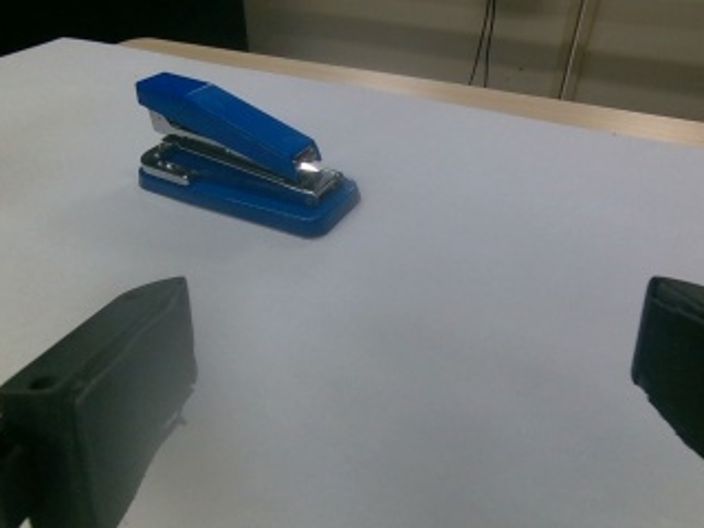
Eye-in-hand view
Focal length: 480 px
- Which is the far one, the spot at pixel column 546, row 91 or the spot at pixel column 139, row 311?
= spot at pixel column 546, row 91
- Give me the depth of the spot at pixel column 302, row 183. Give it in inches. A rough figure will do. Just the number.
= 10
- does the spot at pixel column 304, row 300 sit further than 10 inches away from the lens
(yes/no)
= no
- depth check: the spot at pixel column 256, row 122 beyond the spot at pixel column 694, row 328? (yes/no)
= yes
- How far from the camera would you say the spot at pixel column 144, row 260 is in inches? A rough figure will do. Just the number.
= 9
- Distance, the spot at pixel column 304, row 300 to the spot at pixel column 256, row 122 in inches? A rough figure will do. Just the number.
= 4
